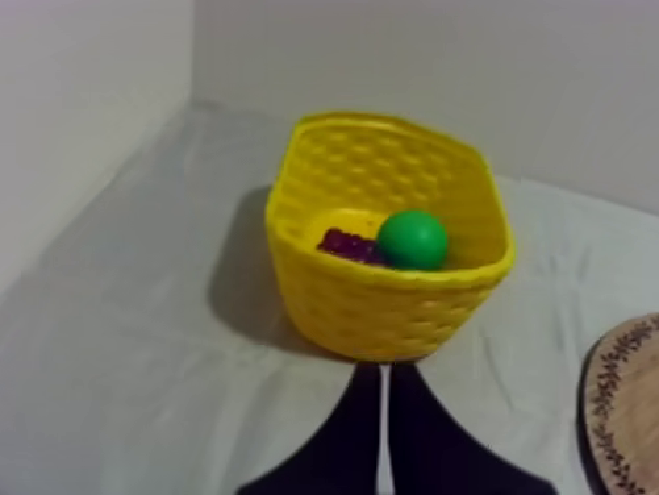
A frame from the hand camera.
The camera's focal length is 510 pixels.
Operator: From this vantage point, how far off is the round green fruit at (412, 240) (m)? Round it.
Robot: Approximately 0.45 m
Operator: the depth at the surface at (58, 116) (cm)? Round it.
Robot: Approximately 46 cm
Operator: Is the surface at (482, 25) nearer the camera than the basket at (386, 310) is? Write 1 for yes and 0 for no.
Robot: 0
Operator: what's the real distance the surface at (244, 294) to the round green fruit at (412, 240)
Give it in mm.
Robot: Approximately 159 mm
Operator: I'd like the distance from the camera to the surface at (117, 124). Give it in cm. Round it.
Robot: Approximately 57 cm
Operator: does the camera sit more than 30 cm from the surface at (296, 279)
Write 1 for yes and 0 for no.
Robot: 1
